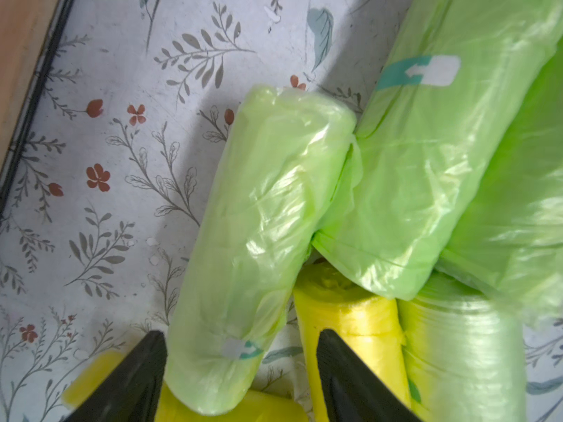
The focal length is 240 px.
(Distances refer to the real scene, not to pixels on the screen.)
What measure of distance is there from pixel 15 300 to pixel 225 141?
18.2 cm

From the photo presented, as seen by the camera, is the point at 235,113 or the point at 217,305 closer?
the point at 217,305

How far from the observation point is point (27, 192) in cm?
12.7

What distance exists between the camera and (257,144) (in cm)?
9.1

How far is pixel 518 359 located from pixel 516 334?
1.2 cm

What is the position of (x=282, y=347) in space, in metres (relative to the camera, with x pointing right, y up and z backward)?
(-0.001, -0.083, -0.156)

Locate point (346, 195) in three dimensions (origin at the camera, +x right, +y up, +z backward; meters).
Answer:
(0.026, 0.006, -0.102)

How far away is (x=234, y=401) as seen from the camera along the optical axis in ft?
0.374

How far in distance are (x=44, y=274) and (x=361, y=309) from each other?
0.640 feet

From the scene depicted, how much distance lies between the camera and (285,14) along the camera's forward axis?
120mm

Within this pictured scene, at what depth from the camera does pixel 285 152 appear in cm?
9.0

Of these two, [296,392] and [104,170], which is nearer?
[104,170]

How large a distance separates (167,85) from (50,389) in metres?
0.225

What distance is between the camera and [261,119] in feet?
0.298

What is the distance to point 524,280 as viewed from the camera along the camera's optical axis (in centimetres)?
9.9

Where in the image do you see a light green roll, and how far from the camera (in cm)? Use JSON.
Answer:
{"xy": [255, 219], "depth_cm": 9.4}

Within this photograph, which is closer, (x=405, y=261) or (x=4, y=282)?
(x=405, y=261)

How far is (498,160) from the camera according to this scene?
10.3 cm
